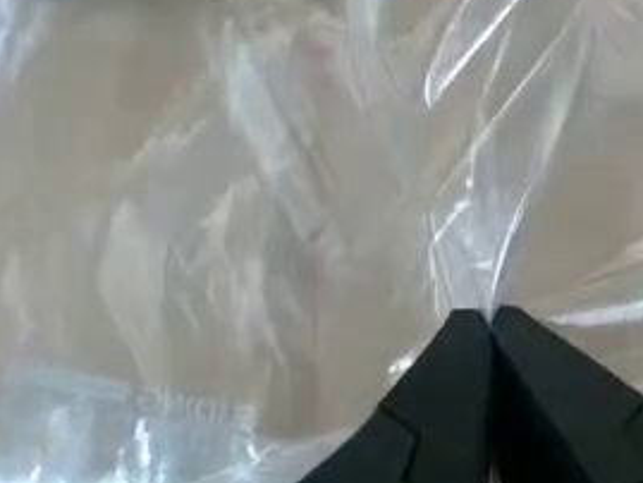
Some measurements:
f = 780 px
So is the point at x=605, y=300 further from the camera than 0.4 m, would you say? Return a boolean.
False

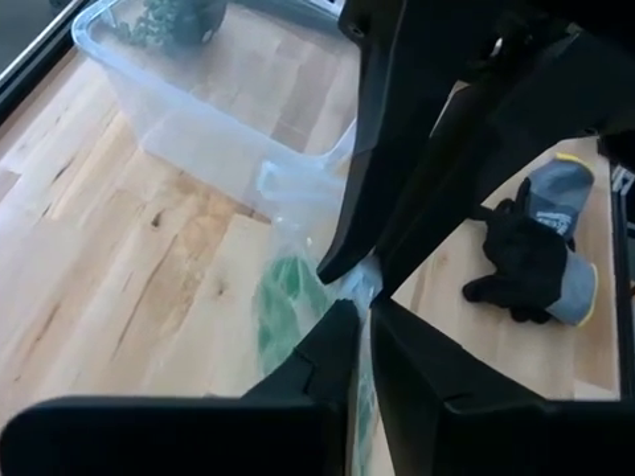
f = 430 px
So is the point at x=581, y=300 further from the camera than 1 m, would you say? Return a boolean.
False

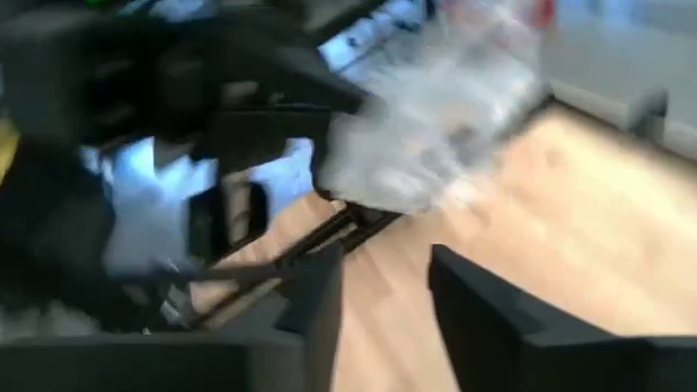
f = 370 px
So is the point at x=680, y=197 further from the camera than 1 m, would you say? Return a boolean.
False

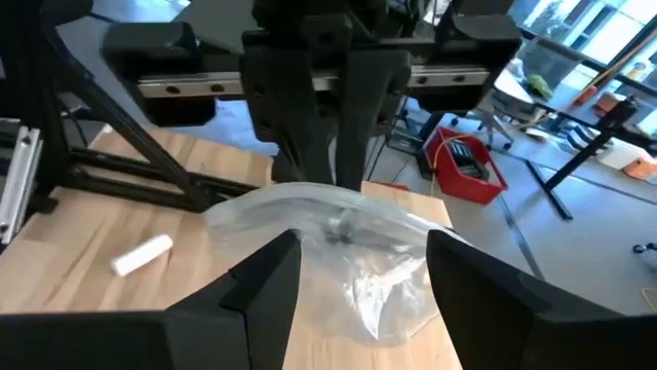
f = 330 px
So is the point at x=524, y=221 further from the camera than 4.7 m, would you say? Return a boolean.
False

